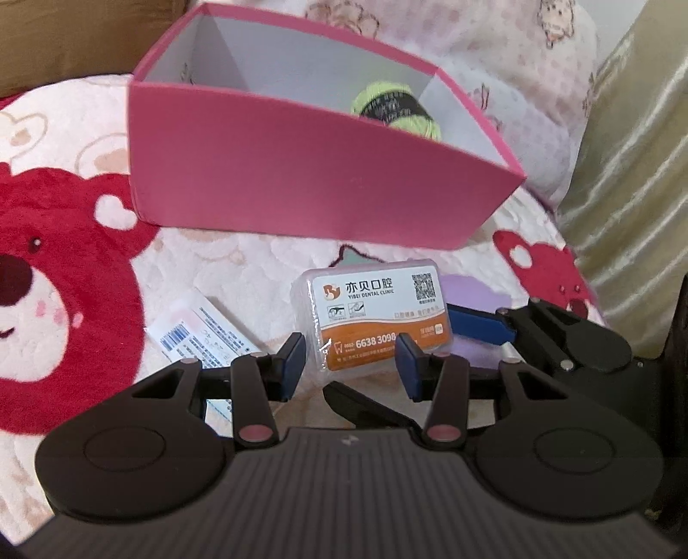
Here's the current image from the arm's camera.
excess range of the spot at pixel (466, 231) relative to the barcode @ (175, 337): 131 mm.
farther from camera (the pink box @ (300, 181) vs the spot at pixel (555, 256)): The spot at pixel (555, 256).
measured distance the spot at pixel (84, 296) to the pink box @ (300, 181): 157 mm.
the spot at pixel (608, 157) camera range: 567 mm.
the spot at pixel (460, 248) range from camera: 312 mm.
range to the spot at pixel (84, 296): 148 mm.
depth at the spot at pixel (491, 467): 48 mm.
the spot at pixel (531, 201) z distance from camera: 433 mm.
